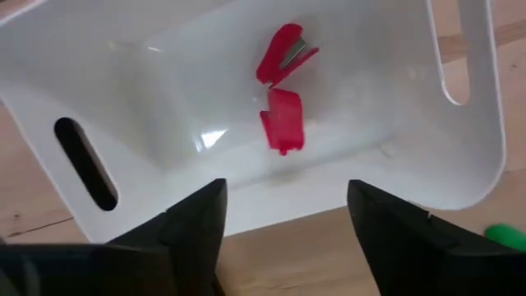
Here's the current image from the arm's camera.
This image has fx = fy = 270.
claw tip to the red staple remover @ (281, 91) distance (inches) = 3.6
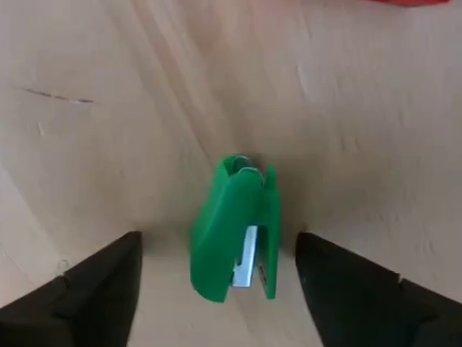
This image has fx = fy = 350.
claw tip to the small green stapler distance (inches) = 0.8
